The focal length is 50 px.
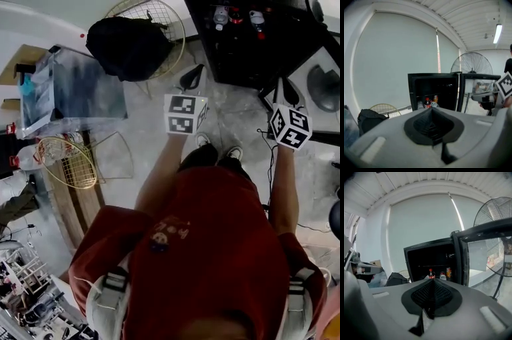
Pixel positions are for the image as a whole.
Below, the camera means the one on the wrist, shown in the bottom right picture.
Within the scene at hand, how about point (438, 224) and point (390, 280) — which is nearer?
point (390, 280)

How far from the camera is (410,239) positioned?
0.953 m

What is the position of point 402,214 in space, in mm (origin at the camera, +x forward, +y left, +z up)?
(901, 620, 964)

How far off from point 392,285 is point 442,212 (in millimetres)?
1551

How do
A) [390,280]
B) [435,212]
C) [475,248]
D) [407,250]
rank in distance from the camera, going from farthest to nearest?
[435,212] > [390,280] > [407,250] > [475,248]

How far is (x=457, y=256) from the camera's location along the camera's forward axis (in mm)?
169

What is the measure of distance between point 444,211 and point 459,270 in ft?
3.981

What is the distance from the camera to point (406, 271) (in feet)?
3.010

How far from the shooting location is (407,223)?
0.916 metres

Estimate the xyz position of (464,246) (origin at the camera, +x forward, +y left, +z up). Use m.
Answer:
(0.152, -0.132, 0.035)

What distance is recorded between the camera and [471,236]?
0.116 m

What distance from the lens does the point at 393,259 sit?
1.063 meters

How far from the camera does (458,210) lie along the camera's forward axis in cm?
75.4

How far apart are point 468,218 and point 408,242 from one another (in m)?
1.459

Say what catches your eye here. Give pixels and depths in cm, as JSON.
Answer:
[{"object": "soda bottle", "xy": [431, 274], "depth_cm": 43.3}]

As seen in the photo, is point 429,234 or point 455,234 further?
point 429,234

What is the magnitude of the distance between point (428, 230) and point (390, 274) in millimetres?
1261

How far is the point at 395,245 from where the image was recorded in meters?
1.011
